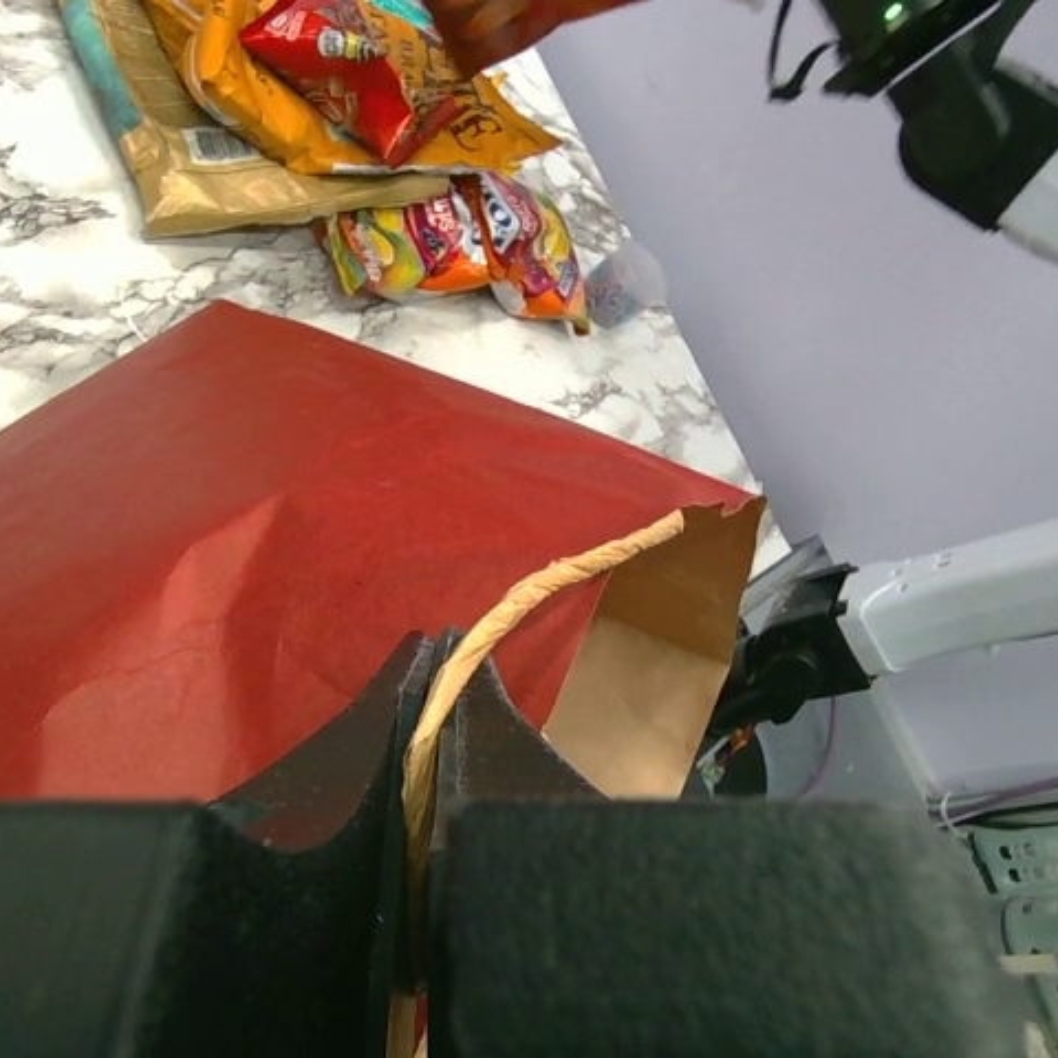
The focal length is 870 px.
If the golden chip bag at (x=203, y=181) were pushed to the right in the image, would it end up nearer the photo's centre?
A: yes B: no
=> A
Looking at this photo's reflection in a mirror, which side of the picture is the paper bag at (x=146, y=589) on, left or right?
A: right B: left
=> A
